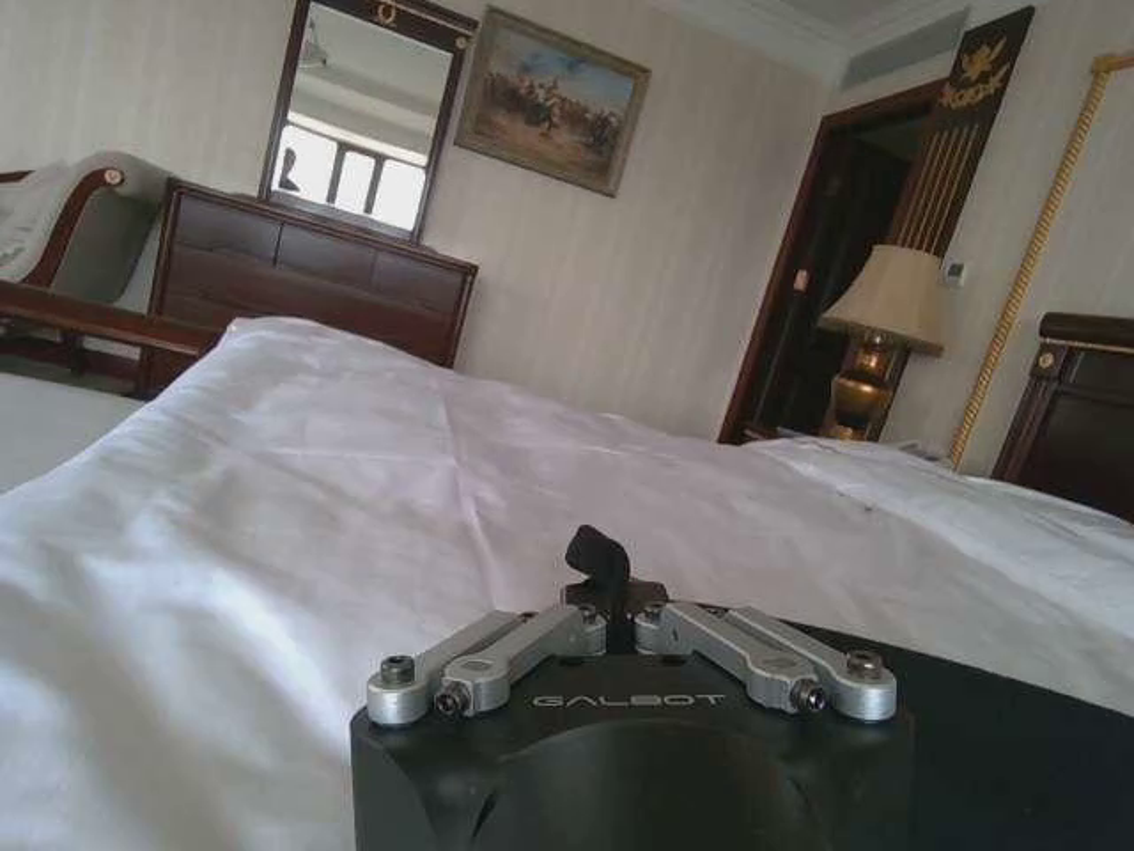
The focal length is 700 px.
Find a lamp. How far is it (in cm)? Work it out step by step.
Position in the image: (892, 305)
Endpoints: (878, 245), (882, 415)
Size in the image = √((882 - 878)² + (415 - 245)²) = 170 px
Physical size ≈ 60.7 cm
Distance from the camera = focal length × physical size / size in the image = 700 × 60.7 / 170 = 249.9 cm
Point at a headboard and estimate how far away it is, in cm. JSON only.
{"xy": [1069, 447], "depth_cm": 195.4}
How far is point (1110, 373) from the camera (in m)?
1.885
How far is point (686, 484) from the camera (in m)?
0.943
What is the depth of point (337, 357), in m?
1.137
